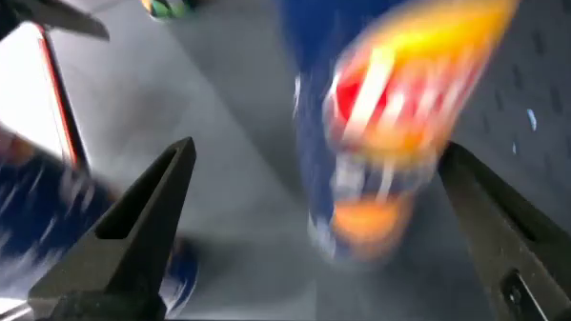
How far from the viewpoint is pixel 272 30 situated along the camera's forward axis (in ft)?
1.14

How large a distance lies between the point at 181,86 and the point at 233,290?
0.685 feet

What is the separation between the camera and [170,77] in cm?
32.5

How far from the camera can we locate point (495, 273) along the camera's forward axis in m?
0.08

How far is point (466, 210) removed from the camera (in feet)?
0.32

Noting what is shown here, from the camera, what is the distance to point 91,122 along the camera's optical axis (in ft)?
1.00

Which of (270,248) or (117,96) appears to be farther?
(117,96)

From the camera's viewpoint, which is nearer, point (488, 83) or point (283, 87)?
point (488, 83)

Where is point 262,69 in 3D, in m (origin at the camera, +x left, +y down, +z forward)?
(0.023, -0.092, 0.313)

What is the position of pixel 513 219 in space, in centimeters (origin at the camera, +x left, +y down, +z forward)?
(-6.0, 1.6, 8.1)

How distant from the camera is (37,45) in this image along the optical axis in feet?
1.31

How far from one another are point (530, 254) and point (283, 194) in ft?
0.56

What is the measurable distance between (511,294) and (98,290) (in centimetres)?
9.6

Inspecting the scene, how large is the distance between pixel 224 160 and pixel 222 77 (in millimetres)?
102

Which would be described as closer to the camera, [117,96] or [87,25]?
[87,25]

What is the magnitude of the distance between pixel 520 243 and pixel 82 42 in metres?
0.47

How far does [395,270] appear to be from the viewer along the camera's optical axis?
0.19 meters

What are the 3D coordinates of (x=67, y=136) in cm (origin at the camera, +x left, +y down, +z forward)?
(21.1, -2.3, 30.1)

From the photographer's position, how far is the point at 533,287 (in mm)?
70

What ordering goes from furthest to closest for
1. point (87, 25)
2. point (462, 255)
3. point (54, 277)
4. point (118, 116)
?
point (118, 116), point (87, 25), point (462, 255), point (54, 277)

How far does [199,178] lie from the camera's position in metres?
0.25

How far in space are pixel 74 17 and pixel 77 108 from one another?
0.370 feet

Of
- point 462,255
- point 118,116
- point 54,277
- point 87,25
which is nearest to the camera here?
point 54,277
